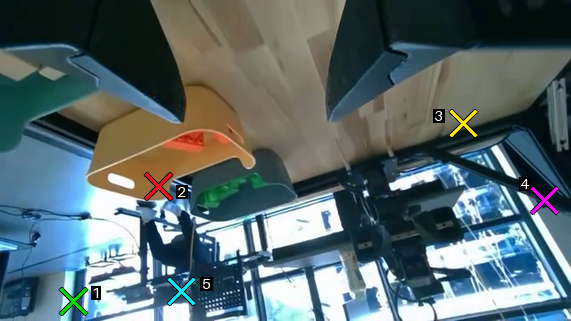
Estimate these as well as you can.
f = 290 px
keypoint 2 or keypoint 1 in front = keypoint 2
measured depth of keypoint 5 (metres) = 2.817
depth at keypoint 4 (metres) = 0.601
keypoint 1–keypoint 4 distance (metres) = 5.987
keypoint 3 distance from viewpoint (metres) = 0.639
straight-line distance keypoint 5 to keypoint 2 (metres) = 2.765
